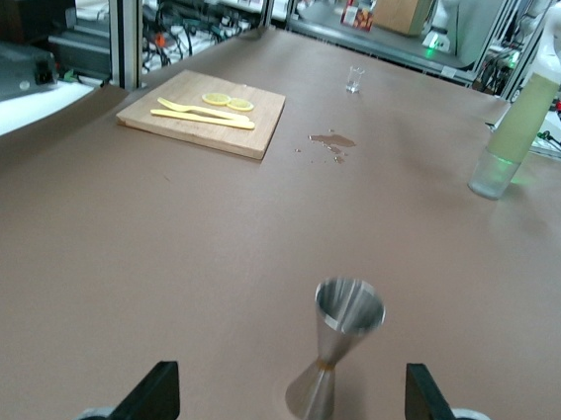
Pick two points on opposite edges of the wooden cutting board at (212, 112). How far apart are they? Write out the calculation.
Physical span ≈ 24.2 cm
Edge pixels: (145, 95), (274, 128)
Apparent span = sqrt((274 - 145)^2 + (128 - 95)^2) = 133 px
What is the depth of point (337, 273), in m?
0.456
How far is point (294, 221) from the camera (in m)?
0.520
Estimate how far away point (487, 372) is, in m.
0.390
